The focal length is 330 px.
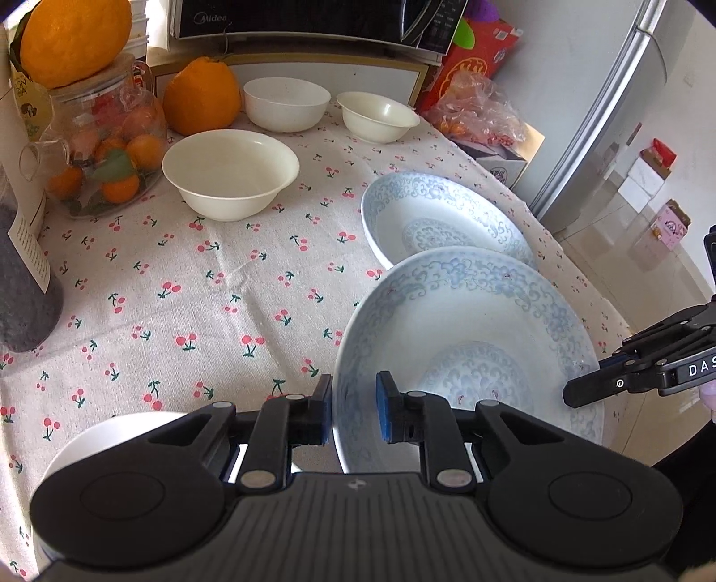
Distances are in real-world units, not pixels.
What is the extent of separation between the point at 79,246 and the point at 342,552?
279mm

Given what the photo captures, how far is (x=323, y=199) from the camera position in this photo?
0.295 m

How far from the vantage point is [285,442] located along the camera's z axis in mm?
74

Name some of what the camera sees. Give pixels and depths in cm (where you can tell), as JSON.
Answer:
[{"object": "white dish", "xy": [112, 430], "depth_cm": 12.0}, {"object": "blue-patterned plate", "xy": [474, 340], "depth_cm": 19.5}, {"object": "microwave", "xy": [313, 19], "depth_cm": 29.9}, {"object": "dark bottle", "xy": [22, 278]}]

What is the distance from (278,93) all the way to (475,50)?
51.5 cm

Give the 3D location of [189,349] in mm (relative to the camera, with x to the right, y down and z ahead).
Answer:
(-99, 27, 182)

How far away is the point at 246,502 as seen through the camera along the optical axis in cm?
5.1

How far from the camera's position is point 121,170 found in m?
0.204

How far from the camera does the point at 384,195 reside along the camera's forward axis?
0.292 m

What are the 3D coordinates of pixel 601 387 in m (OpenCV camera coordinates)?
(0.145, 0.049, 0.152)

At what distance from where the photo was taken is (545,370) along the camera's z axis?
0.608 ft

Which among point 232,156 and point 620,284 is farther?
point 620,284

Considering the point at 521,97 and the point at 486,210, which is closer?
the point at 486,210

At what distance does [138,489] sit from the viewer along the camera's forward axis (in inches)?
1.88

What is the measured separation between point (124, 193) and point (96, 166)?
3.6 centimetres

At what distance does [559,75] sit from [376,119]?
58.7 centimetres

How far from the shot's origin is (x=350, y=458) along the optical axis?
12.4 cm

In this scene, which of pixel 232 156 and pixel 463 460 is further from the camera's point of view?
pixel 232 156
